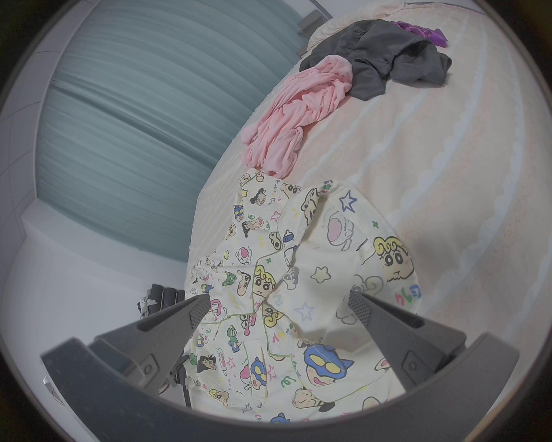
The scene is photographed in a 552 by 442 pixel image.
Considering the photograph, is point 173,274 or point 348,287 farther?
point 173,274

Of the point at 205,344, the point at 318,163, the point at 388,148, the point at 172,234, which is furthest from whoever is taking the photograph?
the point at 172,234

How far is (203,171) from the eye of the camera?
4.530ft

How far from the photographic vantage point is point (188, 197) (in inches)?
59.20

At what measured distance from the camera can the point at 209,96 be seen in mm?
966

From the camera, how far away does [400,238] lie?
11.0 centimetres

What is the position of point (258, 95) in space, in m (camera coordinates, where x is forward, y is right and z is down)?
(1.084, -0.159, -1.126)

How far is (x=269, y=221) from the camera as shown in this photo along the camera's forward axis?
0.880 feet

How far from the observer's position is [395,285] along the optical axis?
0.324 feet

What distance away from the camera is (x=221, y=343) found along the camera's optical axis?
0.237m

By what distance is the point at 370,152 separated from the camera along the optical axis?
0.163 meters

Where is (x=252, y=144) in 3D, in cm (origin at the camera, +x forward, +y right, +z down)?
(37.1, -6.3, -20.5)

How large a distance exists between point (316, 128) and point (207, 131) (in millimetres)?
1289

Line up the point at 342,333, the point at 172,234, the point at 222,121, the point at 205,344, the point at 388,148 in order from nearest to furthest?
the point at 342,333 < the point at 388,148 < the point at 205,344 < the point at 222,121 < the point at 172,234

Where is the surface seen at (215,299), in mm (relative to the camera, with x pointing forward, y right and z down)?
(297, -135, 175)

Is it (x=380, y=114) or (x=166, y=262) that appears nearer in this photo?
(x=380, y=114)

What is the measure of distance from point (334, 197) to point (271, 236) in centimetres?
11.2

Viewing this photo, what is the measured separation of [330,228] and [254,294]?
0.136 m

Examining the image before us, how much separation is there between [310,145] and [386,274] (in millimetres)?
251

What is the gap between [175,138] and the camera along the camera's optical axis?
1.082 meters

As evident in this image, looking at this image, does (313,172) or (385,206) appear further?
(313,172)

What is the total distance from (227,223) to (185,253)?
2.026 meters

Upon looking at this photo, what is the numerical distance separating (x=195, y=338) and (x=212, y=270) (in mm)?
216
